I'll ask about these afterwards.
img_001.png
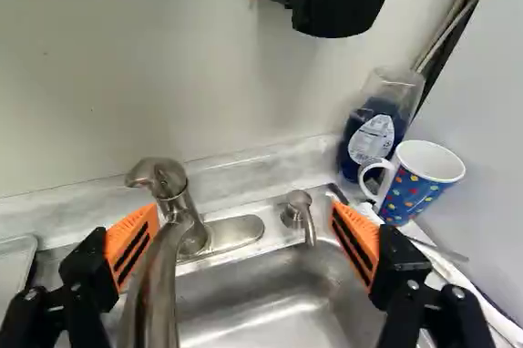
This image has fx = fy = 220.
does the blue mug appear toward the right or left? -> right
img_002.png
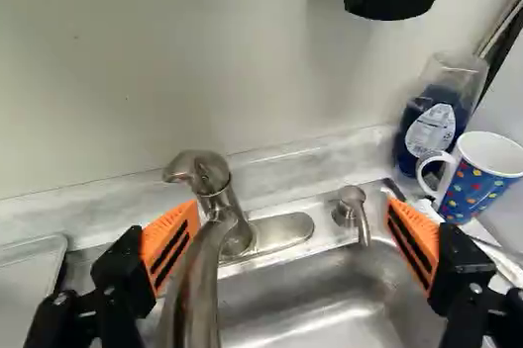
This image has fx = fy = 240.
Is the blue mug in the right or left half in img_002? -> right
